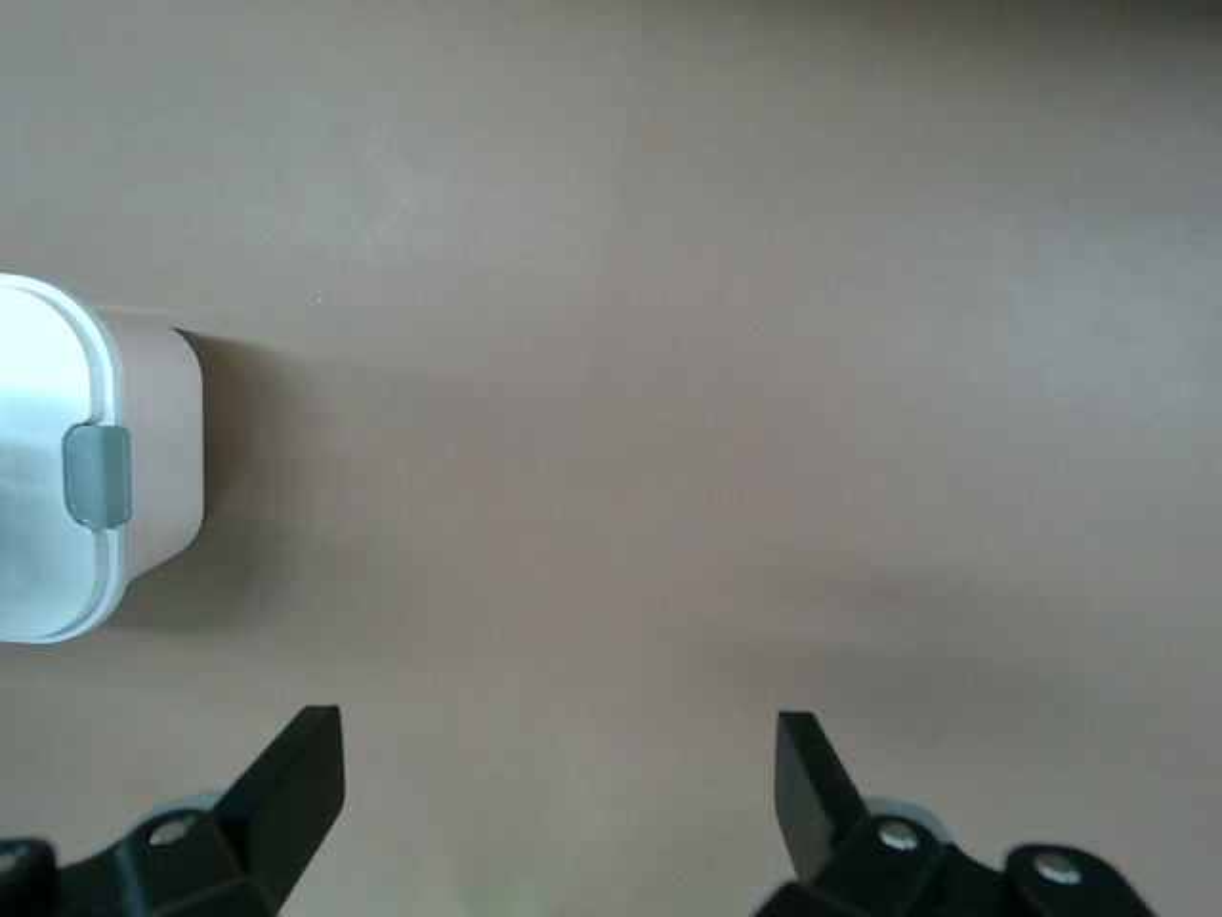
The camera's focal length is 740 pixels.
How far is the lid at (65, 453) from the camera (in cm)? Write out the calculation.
True size ≈ 21.7 cm
Edges: (65, 295), (65, 637)
Apparent size = 637 − 295 = 342 px
Distance = focal length × true size ÷ apparent size = 740 × 21.7 ÷ 342 = 47.0 cm
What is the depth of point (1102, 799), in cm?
61.8
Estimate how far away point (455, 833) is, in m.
0.65
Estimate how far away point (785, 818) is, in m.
0.14
